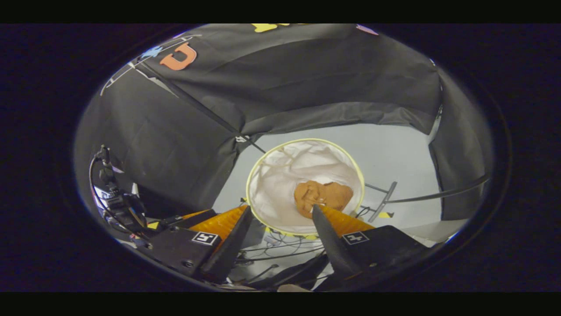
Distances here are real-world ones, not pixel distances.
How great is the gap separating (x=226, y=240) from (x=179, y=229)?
0.04 meters

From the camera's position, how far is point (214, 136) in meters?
0.86

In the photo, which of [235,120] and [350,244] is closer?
[350,244]

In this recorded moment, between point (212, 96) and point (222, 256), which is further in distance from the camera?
point (212, 96)

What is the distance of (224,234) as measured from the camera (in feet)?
0.29

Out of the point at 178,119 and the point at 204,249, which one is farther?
the point at 178,119

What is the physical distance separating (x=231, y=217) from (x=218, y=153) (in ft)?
3.45

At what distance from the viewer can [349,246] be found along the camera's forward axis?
0.206 ft

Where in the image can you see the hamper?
[307,140]

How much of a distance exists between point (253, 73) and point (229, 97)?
0.22 meters

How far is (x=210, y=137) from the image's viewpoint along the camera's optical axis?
0.85m

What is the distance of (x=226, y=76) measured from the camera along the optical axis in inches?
18.11

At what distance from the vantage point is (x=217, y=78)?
449mm

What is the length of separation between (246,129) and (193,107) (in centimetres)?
46.2

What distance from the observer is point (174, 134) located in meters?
0.64

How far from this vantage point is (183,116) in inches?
22.39

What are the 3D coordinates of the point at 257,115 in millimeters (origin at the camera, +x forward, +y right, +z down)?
(841, -161, -414)

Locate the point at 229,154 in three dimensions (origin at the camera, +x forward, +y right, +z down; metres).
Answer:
(1.116, -0.461, -0.140)
